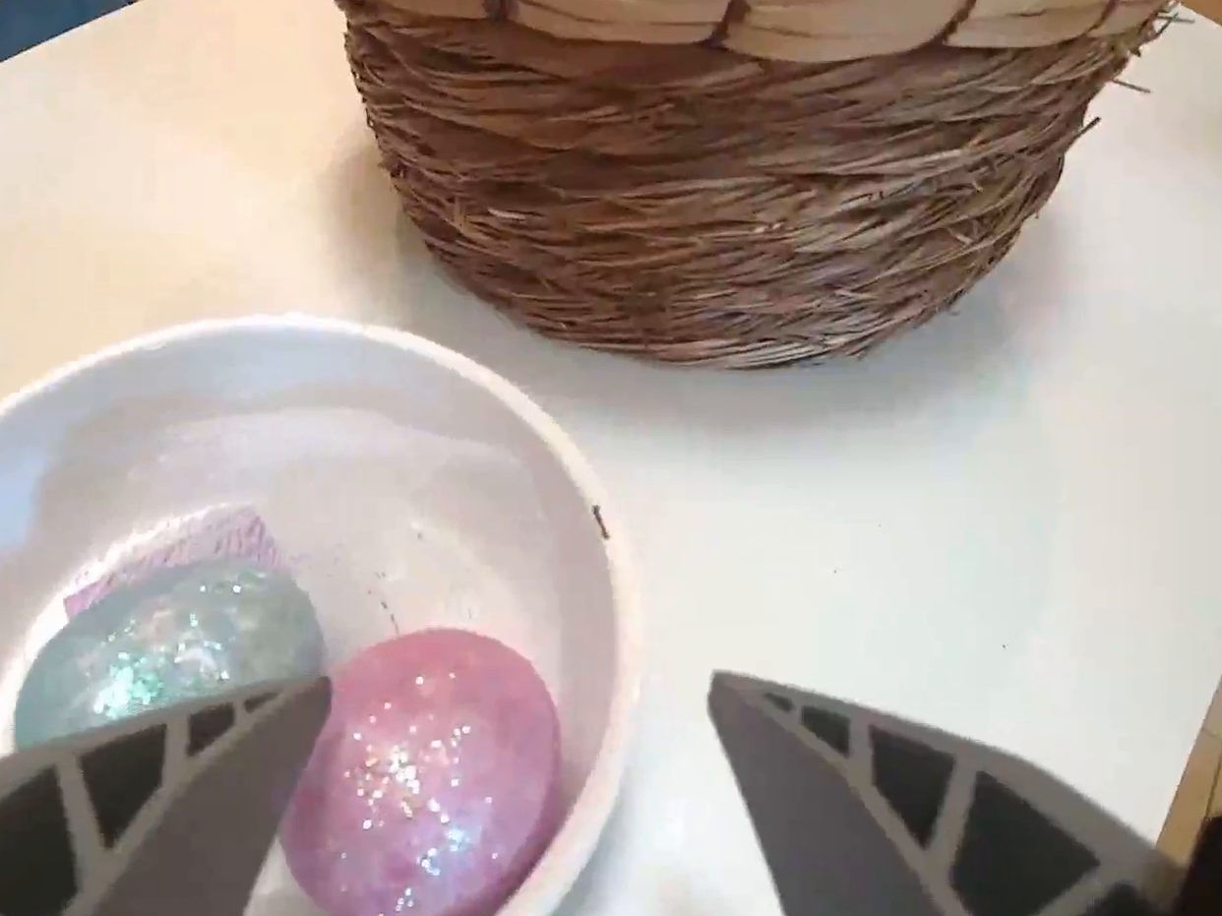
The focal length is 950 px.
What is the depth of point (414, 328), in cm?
27.0
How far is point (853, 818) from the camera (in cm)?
8.5
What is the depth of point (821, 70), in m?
0.174
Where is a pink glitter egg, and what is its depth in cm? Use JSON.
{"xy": [427, 800], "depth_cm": 12.7}
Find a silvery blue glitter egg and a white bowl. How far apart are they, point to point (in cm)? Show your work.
Silvery blue glitter egg: at (173, 638), depth ≈ 14.6 cm
White bowl: at (418, 495), depth ≈ 19.9 cm
Difference across the image ≈ 3.8 cm
Depth difference = 19.9 − 14.6 = 5.3 cm
Distance = √(difference across the image² + depth difference²) = √(3.8² + 5.3²) = 6.5 cm
